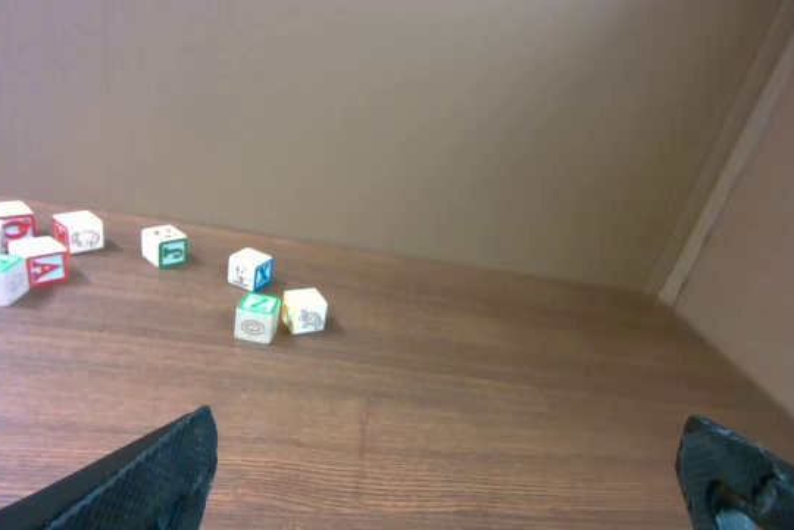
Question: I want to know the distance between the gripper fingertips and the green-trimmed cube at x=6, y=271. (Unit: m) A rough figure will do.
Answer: It measures 0.44 meters.

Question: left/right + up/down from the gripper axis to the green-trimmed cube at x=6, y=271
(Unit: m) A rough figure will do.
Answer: It's 0.35 meters to the left and 0.09 meters down in the gripper's frame.

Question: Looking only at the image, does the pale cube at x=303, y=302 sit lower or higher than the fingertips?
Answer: In the image, the pale cube at x=303, y=302 appears higher than the fingertips.

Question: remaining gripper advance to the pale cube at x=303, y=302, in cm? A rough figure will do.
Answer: The pale cube at x=303, y=302: 31 centimeters.

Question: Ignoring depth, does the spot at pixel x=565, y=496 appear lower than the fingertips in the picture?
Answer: Yes.

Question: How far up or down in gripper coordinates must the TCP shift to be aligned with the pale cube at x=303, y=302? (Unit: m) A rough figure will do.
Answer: The up/down offset of the pale cube at x=303, y=302 from the tool axis, in the gripper's own frame, is 0.14 meters down.

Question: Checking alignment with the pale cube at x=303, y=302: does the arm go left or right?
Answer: Should be left.

